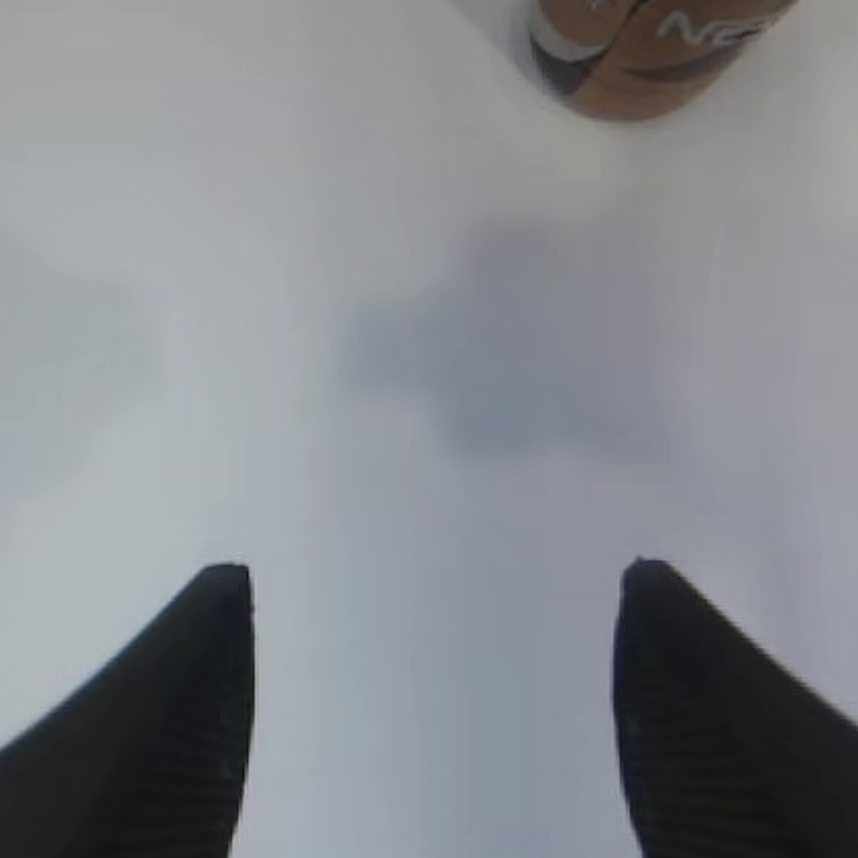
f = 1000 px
The side offset from the fingertips to the coffee near <681, 7> works out to 56 millimeters right.
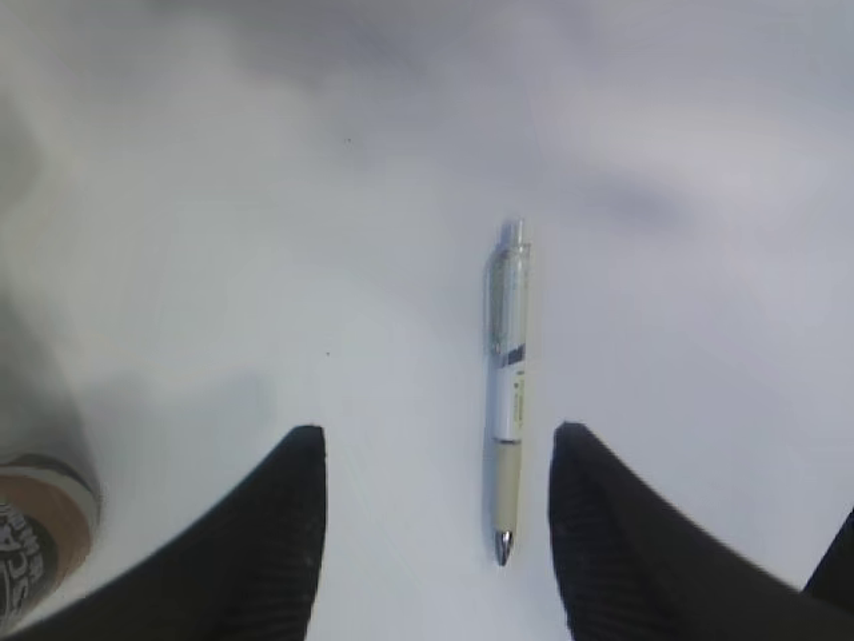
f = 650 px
The side offset from the fingertips to the pen near <507, 386> works out to 30 millimeters right.
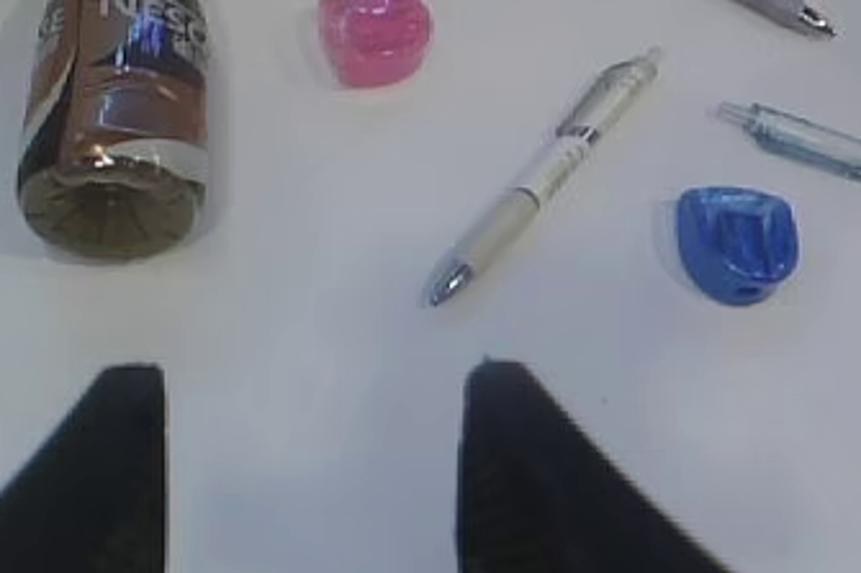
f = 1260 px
The side offset from the fingertips to the coffee works out to 56 millimeters left.
